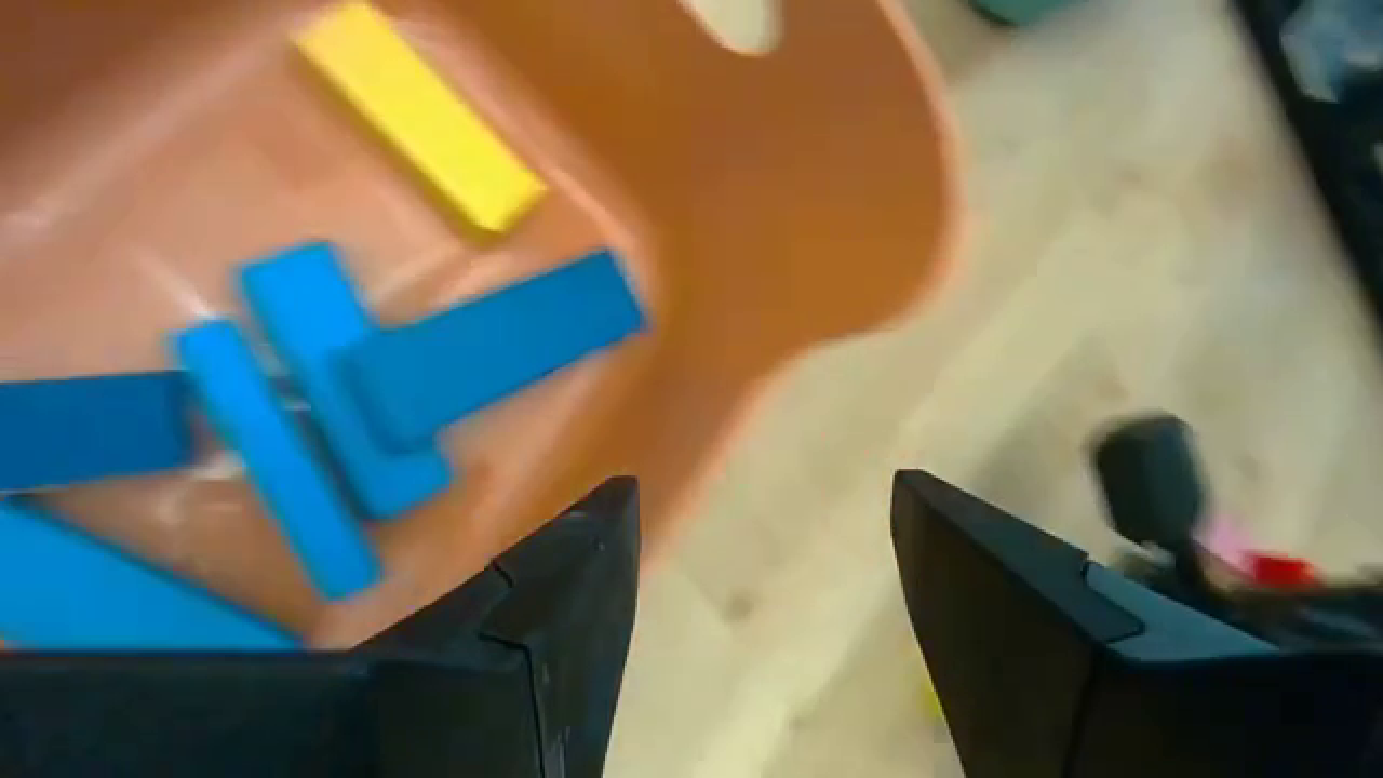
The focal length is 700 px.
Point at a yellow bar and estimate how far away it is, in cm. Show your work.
Position in the image: (422, 119)
Opposite edges: (389, 145), (450, 87)
Apparent size = √((450 - 389)² + (145 - 87)²) = 84 px
Real size ≈ 2.5 cm
Distance from the camera = focal length · real size / apparent size = 700 · 2.5 / 84 = 20.8 cm
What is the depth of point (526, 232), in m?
0.227
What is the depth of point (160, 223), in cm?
18.0
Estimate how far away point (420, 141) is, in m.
0.201
